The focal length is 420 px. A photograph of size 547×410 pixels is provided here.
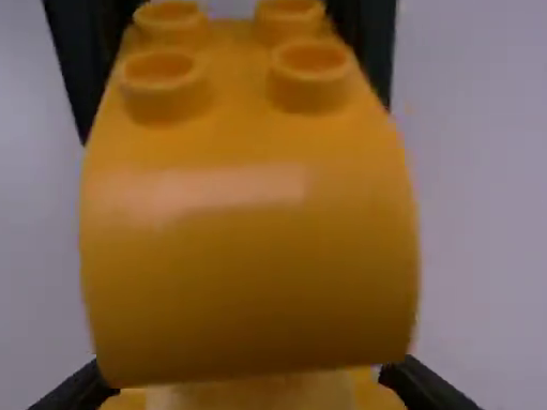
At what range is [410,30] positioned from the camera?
0.745 ft

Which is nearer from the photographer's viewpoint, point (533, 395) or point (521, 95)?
point (533, 395)

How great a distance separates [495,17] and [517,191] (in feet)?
0.453

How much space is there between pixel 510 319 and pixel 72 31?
123 millimetres

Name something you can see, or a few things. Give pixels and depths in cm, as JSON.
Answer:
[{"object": "rounded block", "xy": [251, 249], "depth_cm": 4.6}]

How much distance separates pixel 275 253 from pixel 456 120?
0.506 feet

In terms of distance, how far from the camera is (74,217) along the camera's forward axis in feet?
0.443

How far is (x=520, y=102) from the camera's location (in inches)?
7.30

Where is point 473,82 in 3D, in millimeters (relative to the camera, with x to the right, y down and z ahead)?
(90, -55, 195)

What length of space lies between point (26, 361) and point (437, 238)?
0.123 m

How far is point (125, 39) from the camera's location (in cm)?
6.8

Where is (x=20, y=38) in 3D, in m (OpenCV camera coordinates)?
(-0.133, -0.088, 0.215)

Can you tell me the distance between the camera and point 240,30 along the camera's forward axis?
0.070m

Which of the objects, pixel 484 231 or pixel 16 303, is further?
pixel 484 231

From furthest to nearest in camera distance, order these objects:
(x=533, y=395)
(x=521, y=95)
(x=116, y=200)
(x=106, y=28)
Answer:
1. (x=521, y=95)
2. (x=533, y=395)
3. (x=106, y=28)
4. (x=116, y=200)

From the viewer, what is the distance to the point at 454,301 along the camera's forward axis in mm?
119

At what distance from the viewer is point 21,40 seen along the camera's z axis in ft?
0.701

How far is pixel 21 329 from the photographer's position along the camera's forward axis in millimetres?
109
